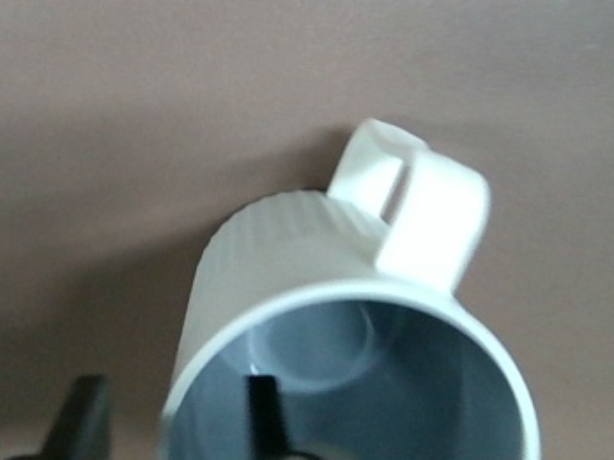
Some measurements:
Q: Point to the cup, then give the depth in centimetres. Answer in JSON.
A: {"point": [349, 397], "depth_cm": 22}
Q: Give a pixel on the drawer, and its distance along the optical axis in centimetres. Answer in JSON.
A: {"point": null, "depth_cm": null}
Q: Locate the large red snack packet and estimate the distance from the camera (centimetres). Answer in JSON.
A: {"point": null, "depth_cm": null}
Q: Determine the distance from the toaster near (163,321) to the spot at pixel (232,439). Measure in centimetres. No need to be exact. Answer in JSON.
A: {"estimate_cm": null}
Q: Does the camera see the spot at pixel (223,55) at a greater distance than the spot at pixel (606,328)? Answer in JSON.
A: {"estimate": false}
Q: What is the Euclidean distance between the spot at pixel (82,248) and the spot at pixel (50,372) (centimetres)? No need to be exact. Answer in JSON.
A: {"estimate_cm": 5}
